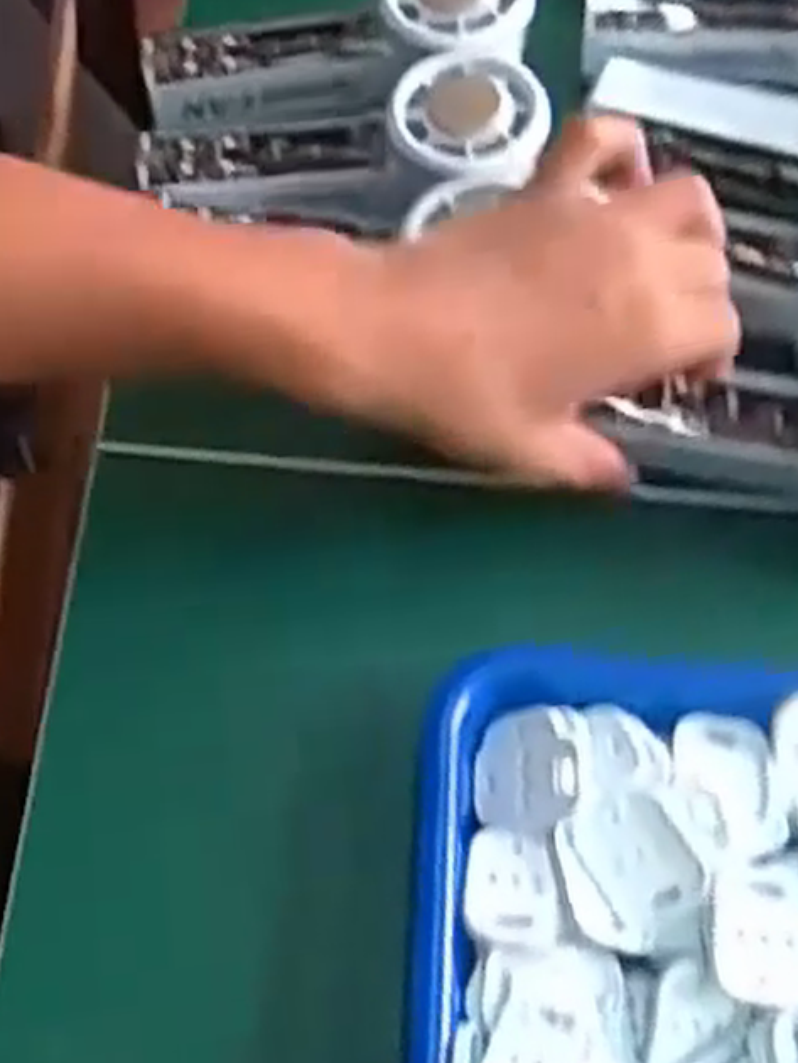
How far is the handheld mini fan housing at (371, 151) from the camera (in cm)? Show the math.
Opposite edges: (158, 200), (545, 91)
Actual span ≈ 15.3 cm
Span in the image = sqrt((545 - 158)^2 + (200 - 91)^2) = 402 px
Focal length ≈ 1340 px
Depth = focal length * actual span / span in the image = 1340 * 15.3 / 402 = 51.0 cm
